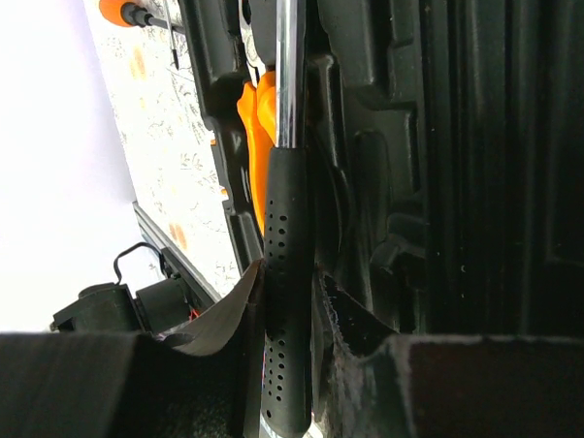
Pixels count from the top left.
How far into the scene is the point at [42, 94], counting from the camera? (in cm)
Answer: 60.1 cm
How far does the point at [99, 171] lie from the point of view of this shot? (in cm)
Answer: 68.1 cm
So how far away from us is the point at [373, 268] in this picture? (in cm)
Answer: 13.2 cm
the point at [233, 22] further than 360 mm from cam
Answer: no
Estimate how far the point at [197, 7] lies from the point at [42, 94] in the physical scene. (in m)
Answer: 0.563 m
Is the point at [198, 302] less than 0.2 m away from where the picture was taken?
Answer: no
